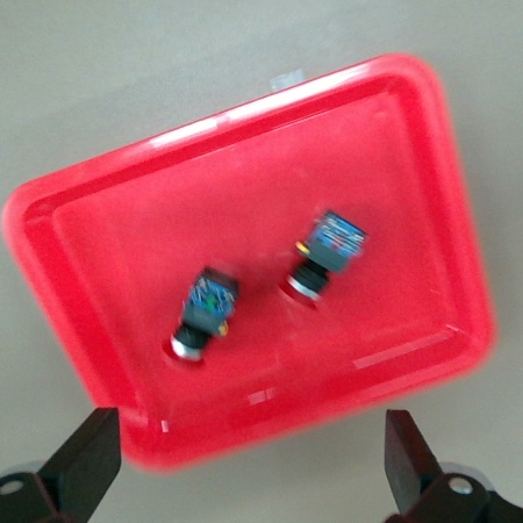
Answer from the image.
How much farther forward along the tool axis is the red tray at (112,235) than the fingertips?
Looks like 20.3 cm.
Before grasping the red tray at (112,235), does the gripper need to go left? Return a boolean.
true
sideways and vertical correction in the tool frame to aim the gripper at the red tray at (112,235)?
You'd move 12.7 cm left and 5.6 cm up.
